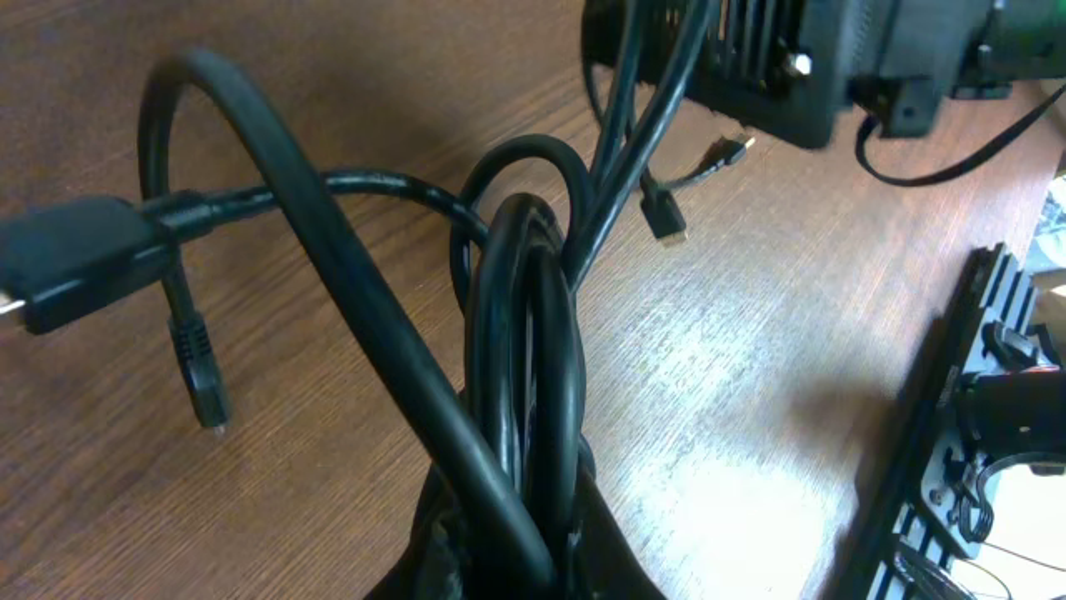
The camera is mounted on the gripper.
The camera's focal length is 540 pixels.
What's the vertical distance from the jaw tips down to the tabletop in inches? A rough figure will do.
6 inches
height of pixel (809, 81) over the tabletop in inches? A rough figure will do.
7 inches
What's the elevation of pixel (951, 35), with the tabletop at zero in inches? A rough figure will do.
8 inches
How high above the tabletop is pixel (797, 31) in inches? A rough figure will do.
7 inches
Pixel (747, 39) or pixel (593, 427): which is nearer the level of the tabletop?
pixel (593, 427)
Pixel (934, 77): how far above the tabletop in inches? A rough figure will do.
7 inches
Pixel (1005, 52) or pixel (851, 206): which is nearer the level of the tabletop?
pixel (851, 206)
